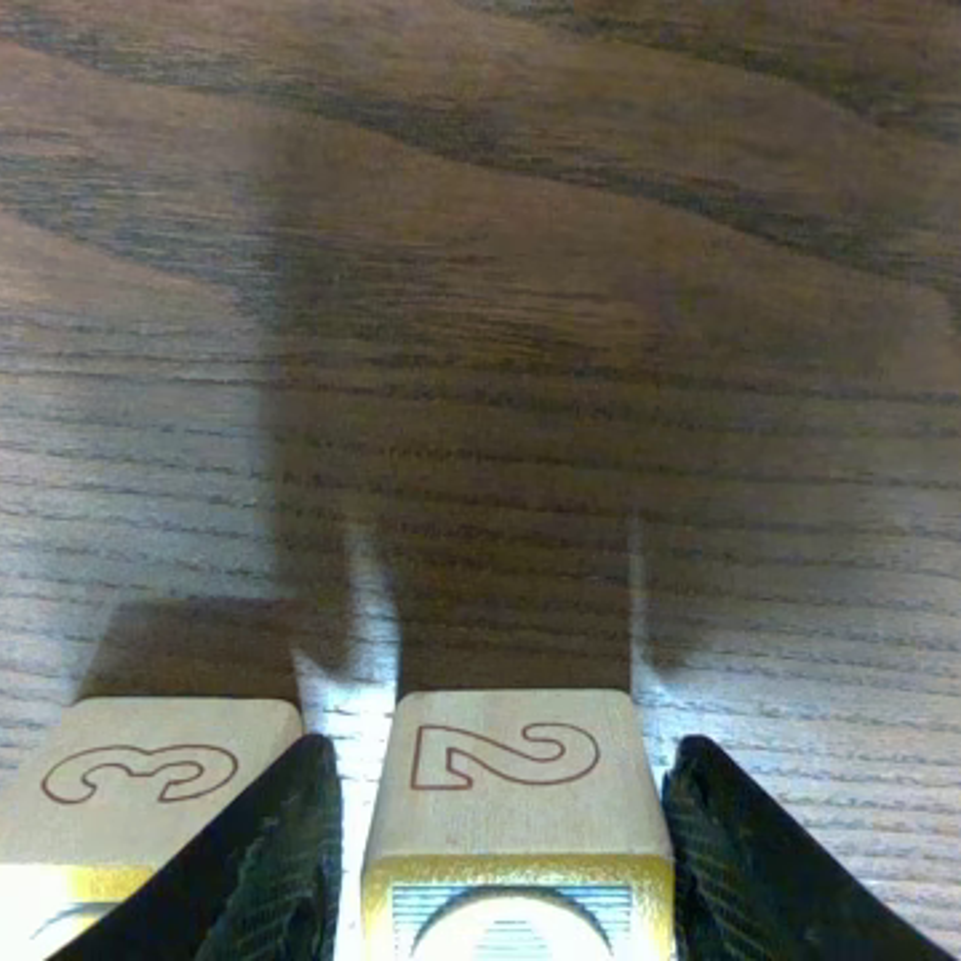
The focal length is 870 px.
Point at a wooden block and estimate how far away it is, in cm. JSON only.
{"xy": [521, 850], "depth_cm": 7.4}
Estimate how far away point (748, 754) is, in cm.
11.1
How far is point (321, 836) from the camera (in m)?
0.086
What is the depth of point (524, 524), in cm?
10.2
